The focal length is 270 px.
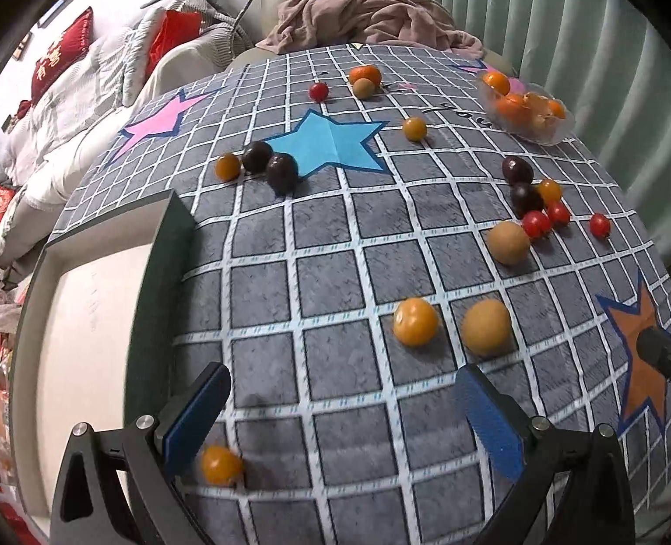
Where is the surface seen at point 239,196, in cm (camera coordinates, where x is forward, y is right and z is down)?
(19.1, -7.3, -5.8)

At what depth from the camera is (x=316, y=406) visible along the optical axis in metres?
0.12

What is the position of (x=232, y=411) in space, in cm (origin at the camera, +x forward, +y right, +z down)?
(11.5, -5.2, 6.8)

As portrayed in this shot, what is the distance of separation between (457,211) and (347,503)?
18.4 centimetres

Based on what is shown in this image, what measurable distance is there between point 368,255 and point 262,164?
0.12 meters

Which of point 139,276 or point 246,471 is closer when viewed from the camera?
point 246,471

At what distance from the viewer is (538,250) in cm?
14.8

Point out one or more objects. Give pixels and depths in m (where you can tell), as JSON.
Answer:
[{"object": "grey grid-patterned cloth", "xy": [334, 259], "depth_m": 0.155}, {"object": "white floor", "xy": [91, 331]}]

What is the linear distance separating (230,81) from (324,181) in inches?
14.38

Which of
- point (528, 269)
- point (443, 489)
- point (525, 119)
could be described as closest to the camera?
point (443, 489)

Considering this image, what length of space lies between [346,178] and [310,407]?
0.15m

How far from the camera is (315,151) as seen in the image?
21.1cm

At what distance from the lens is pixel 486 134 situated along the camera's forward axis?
8.75 inches

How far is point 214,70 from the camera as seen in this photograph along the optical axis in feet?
2.06

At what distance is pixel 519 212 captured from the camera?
0.16 m

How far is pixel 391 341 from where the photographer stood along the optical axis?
0.420 ft

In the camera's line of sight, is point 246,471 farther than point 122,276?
No

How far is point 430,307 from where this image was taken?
0.12m
